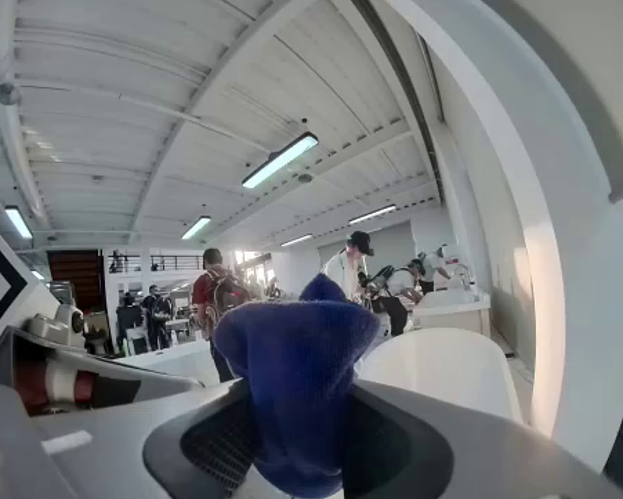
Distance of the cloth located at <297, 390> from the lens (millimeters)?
That's 64 mm.

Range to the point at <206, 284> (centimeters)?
The camera is 160 cm from the point at <206, 284>.

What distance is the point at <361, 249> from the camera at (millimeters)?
Roughly 1887 mm.

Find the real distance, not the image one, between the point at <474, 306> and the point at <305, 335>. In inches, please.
roughly 59 in

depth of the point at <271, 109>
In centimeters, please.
Somewhere near 205 cm.

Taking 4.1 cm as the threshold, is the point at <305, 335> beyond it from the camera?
Yes.

